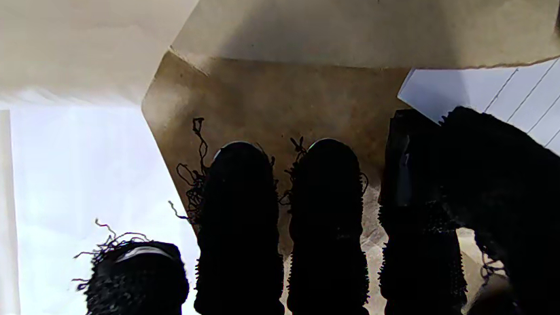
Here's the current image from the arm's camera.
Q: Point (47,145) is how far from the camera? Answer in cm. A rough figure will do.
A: ~44 centimetres
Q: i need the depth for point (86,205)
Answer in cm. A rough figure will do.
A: ~46 centimetres
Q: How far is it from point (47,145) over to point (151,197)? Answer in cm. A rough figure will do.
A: ~12 centimetres
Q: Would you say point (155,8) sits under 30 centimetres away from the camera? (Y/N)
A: N
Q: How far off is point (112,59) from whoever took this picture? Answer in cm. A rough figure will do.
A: ~45 centimetres
